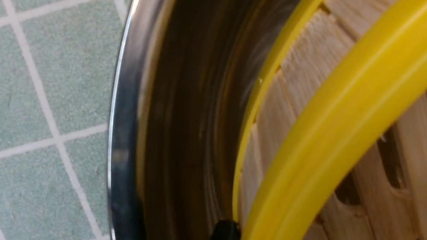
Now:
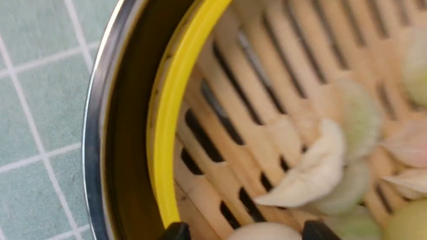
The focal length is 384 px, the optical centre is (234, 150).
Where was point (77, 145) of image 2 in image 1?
[104, 126]
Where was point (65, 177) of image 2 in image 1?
[86, 169]
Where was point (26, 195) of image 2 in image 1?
[34, 191]
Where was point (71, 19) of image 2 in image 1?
out of view
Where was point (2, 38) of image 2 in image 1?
out of view
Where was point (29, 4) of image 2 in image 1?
out of view
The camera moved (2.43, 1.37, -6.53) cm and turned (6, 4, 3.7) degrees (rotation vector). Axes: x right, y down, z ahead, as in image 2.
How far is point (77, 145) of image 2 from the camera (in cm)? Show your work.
Match in image 1: (104, 126)
Lens distortion: small
Corrected for the turn = (104, 126) rotated by (-6, -4, -3.7) degrees = (73, 176)
Disparity in y = 176 − 145 = 31 px
Pixels from centre = 176 − 150 = 26 px
Depth = (focal length × move down − pixels from centre × move ahead) / disparity = (384 × 1.37 − 26 × (-6.53)) / 31 = (526.08 − (-169.78)) / 31 = 695.86 / 31 = 22.4 cm
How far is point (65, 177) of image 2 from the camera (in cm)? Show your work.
Match in image 1: (86, 169)
Lens distortion: small
Corrected for the turn = (86, 169) rotated by (-6, -4, -3.7) degrees = (55, 222)
Disparity in y = 222 − 177 = 45 px
Pixels from centre = 222 − 150 = 72 px
Depth = (focal length × move down − pixels from centre × move ahead) / disparity = (384 × 1.37 − 72 × (-6.53)) / 45 = (526.08 − (-470.16)) / 45 = 996.24 / 45 = 22.1 cm
